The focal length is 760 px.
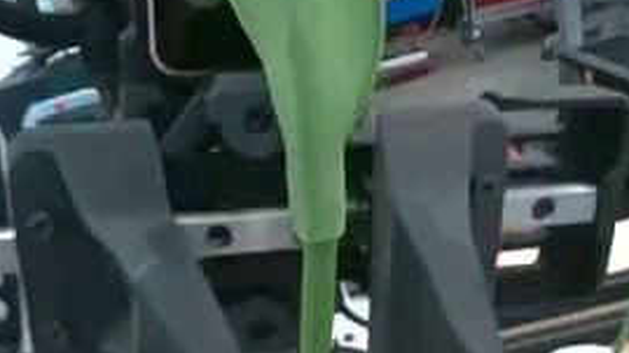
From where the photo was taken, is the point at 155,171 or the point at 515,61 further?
the point at 515,61

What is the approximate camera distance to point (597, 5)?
3.640m

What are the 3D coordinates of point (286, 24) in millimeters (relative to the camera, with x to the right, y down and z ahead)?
(-4, -19, 97)

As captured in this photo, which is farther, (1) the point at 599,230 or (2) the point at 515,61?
(2) the point at 515,61

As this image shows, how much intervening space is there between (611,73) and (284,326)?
217.3cm

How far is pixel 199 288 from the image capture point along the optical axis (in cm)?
12.3

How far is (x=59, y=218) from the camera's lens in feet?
0.468

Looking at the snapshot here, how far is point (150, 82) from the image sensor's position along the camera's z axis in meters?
0.185

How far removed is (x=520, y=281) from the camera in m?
0.202

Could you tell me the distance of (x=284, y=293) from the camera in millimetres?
181

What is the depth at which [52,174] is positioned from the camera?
0.465 feet

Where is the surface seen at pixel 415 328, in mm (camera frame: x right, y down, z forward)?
(17, 26, 131)

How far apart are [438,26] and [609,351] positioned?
3.994 m

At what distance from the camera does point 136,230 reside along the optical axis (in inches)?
5.33

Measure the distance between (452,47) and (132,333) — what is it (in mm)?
4378

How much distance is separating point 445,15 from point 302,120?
14.180 feet

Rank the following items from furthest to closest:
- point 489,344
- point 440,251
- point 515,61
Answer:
point 515,61 → point 440,251 → point 489,344

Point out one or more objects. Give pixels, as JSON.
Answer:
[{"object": "green tulip stem", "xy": [309, 279]}]
